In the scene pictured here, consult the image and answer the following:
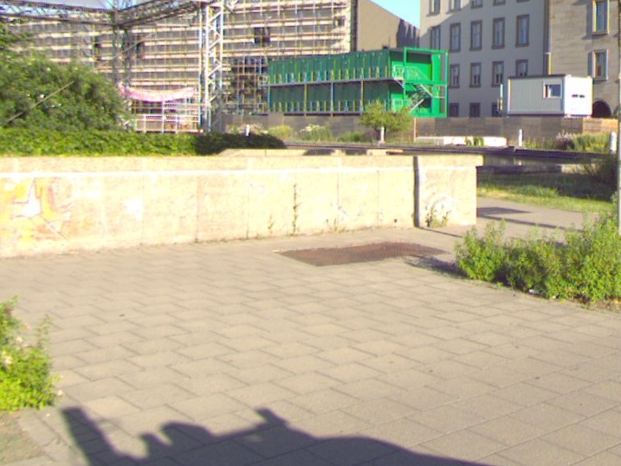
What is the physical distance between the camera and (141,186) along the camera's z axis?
9.51 metres

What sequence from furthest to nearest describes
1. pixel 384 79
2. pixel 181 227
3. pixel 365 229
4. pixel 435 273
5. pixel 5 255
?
pixel 384 79
pixel 365 229
pixel 181 227
pixel 5 255
pixel 435 273

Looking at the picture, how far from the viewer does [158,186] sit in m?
9.60

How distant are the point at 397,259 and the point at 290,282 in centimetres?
160

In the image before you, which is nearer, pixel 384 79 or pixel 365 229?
pixel 365 229

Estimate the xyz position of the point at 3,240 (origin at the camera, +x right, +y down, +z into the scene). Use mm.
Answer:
(-2841, 39, 8887)

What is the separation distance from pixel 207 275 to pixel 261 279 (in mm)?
548

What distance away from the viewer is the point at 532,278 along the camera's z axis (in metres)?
7.32

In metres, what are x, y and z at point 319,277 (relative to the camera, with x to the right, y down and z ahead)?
(0.10, 0.37, 7.76)

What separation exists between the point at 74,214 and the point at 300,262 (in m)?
2.38

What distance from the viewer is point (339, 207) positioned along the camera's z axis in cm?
1083

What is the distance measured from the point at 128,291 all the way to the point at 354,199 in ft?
14.0

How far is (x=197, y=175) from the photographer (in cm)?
981

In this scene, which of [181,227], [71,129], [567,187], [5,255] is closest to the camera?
[5,255]

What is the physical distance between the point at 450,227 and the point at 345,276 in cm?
374

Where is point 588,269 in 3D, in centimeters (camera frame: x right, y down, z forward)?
(232, 31, 699)

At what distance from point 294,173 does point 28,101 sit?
7061 millimetres

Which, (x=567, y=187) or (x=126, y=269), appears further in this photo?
(x=567, y=187)

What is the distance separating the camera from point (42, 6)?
20.4m

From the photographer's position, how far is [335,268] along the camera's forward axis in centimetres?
814

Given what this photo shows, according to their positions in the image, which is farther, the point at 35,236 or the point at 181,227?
the point at 181,227

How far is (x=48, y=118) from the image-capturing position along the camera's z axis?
1563 centimetres

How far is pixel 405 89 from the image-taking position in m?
73.5
